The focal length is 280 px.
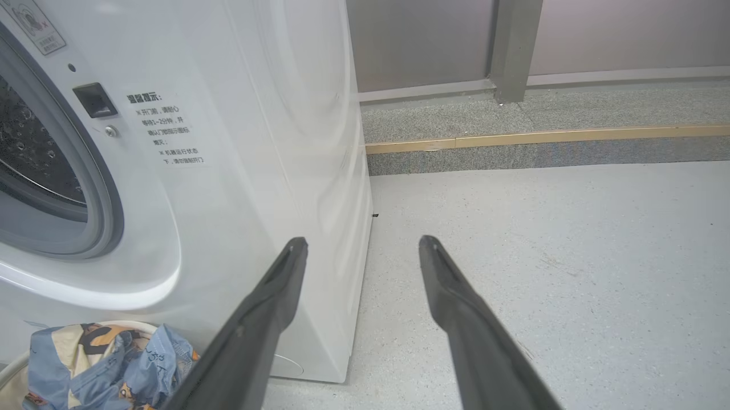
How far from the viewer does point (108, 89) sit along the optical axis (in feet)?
0.528

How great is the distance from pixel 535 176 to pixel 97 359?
3.388 ft

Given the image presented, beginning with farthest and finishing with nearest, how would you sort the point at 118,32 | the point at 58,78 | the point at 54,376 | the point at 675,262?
the point at 675,262
the point at 54,376
the point at 58,78
the point at 118,32

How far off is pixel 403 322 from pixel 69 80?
558 mm

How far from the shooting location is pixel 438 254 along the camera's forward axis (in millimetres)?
97

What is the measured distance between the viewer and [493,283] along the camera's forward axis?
0.590 metres

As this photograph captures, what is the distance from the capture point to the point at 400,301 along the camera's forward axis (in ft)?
1.910

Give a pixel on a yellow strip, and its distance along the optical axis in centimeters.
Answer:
(542, 136), 82.2 centimeters

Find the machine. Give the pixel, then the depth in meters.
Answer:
(257, 171), 0.208 meters

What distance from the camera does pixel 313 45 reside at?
0.323 m

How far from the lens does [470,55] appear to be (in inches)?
39.61

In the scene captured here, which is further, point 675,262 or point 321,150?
point 675,262

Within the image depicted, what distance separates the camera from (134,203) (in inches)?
9.97

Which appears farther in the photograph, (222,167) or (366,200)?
(366,200)

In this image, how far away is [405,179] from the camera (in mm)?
916

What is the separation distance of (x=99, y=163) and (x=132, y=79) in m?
0.118

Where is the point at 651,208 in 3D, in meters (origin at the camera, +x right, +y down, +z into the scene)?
(0.744, 0.010, 0.691)

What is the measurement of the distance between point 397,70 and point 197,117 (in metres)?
1.019

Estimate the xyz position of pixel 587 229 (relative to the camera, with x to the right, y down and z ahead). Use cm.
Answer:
(54.7, 6.2, 66.8)
